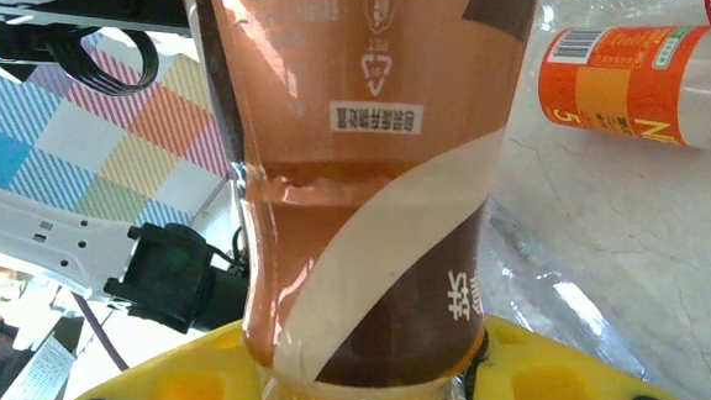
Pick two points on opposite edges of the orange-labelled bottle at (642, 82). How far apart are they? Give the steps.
Physical span ≈ 5.5 cm
Edges: (642, 27), (642, 137)
Span in pixels = 137 - 27 = 110 px
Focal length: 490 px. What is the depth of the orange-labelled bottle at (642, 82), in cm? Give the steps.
Depth = focal length × physical span / span in pixels = 490 × 5.5 / 110 = 24.5 cm
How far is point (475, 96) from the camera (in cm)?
6.4
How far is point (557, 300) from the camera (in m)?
0.27
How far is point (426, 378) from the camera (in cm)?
6.4
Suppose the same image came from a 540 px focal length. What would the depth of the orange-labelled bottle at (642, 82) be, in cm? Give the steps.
Depth = focal length × physical span / span in pixels = 540 × 5.5 / 110 = 27.0 cm
